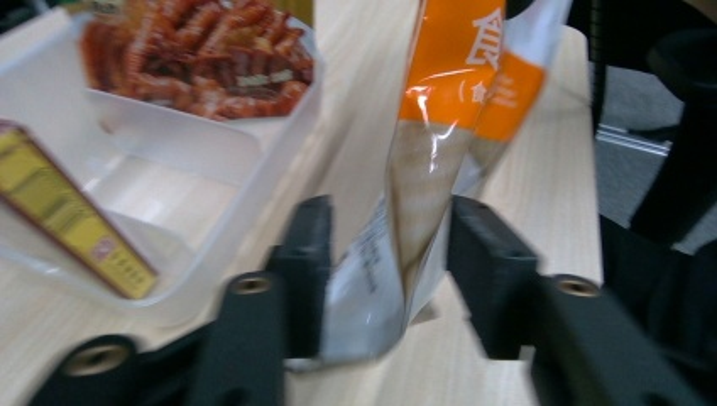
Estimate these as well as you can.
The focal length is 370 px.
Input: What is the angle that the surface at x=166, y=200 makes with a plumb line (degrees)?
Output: 88°
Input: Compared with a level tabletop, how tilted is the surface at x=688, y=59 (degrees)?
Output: 21°
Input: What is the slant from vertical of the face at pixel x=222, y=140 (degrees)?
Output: 0°
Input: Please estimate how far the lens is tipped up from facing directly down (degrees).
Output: 37°
